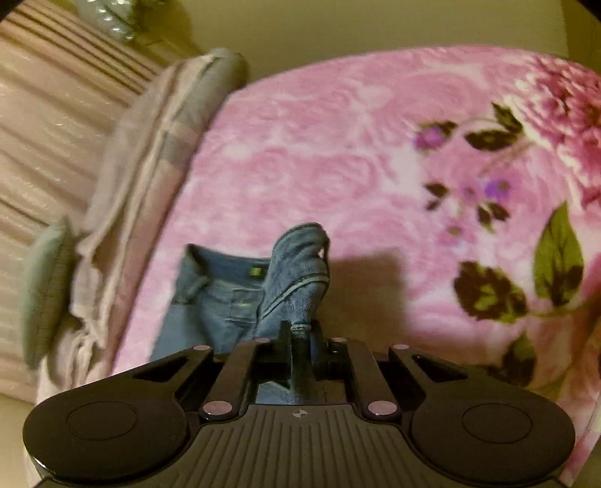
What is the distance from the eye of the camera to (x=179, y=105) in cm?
55.4

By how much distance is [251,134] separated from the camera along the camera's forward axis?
18.18 inches

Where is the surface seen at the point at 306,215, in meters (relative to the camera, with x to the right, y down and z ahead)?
(0.007, -0.050, 0.312)

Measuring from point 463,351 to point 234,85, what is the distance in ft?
2.464

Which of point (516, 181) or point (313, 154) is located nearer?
point (516, 181)

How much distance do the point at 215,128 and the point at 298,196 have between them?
39.2 cm

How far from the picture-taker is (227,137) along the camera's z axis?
1.711 feet

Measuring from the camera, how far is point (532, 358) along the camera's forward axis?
131mm

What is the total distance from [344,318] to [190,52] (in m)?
2.055

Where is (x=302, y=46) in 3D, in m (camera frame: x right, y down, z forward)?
(0.017, -1.236, 1.280)

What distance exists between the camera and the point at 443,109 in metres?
0.234

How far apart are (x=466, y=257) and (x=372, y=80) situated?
0.911 ft

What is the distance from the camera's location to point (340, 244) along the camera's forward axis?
0.884ft

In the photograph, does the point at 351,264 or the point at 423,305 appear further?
the point at 351,264

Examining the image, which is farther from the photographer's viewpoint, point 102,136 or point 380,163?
point 102,136

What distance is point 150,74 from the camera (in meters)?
1.297

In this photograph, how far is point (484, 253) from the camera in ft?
0.584
